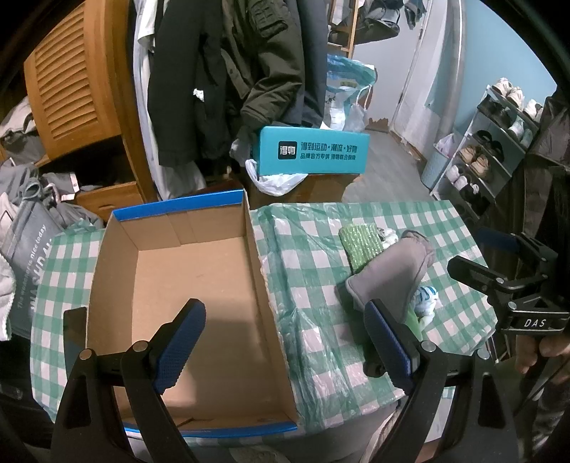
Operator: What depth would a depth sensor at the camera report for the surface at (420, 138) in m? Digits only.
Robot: 1.434
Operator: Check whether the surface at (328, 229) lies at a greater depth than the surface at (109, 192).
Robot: No.
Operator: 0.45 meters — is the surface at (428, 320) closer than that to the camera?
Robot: Yes.
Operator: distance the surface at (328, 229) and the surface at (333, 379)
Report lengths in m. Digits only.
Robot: 0.280
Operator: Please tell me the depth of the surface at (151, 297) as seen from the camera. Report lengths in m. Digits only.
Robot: 0.309
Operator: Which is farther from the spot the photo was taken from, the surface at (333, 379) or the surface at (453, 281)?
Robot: surface at (453, 281)
